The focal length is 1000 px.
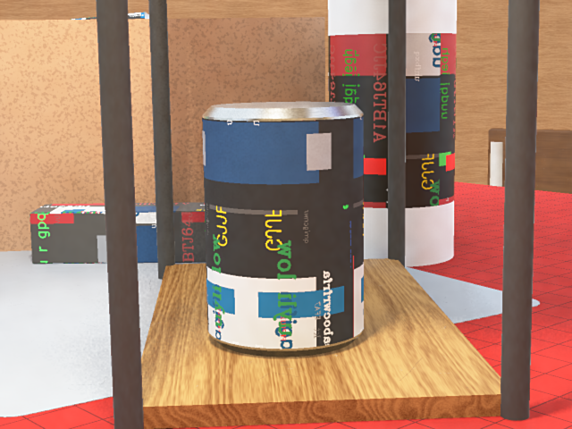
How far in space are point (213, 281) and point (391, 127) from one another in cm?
22.8

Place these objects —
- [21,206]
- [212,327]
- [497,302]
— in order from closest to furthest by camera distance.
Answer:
[212,327] → [497,302] → [21,206]

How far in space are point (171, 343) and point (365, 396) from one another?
11.4 centimetres

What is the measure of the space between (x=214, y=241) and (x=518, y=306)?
0.141m

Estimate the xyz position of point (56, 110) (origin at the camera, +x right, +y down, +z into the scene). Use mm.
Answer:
(-169, -77, 734)

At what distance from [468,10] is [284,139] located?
3372mm

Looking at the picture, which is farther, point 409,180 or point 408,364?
point 409,180

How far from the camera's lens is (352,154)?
44.1 centimetres

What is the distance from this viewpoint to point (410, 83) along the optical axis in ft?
2.138

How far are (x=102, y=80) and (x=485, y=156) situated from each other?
11.464 feet

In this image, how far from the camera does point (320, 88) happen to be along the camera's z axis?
29.61 inches

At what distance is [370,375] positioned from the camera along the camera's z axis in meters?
0.415

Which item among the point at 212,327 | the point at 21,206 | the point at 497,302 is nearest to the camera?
the point at 212,327

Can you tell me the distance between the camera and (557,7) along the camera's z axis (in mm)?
3724

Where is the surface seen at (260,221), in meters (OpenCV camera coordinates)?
(-0.011, 0.003, 0.430)

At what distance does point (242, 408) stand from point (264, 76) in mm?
403

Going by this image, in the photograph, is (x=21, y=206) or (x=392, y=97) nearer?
(x=392, y=97)

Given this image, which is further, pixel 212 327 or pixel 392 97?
pixel 392 97

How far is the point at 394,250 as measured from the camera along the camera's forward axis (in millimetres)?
649

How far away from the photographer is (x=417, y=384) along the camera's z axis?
1.322 ft

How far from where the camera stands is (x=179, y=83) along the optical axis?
0.740 meters

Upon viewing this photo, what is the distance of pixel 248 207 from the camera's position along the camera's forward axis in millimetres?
431

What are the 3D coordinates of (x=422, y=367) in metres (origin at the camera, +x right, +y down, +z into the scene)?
(0.058, 0.065, 0.425)
